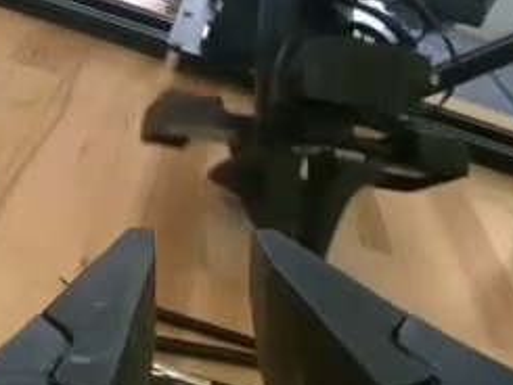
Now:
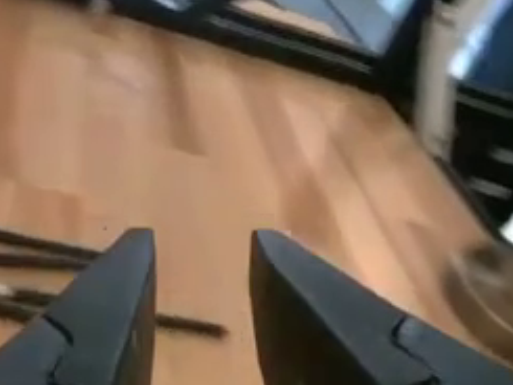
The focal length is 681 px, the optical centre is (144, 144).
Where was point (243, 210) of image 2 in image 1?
[437, 318]
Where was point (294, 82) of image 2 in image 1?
[484, 181]
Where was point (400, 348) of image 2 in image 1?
on the gripper
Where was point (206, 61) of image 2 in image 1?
hidden
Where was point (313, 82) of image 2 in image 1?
[504, 181]
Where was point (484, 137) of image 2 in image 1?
out of view
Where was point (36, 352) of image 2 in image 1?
on the gripper
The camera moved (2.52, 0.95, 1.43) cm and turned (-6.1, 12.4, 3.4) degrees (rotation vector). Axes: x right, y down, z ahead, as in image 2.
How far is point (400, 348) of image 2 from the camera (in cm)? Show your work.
Match in image 1: it moves with the camera, so can't triangulate
Depth by eye ≈ 6.7 cm
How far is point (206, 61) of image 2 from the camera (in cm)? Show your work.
Match in image 1: hidden, so can't triangulate
Depth by eye ≈ 61.1 cm
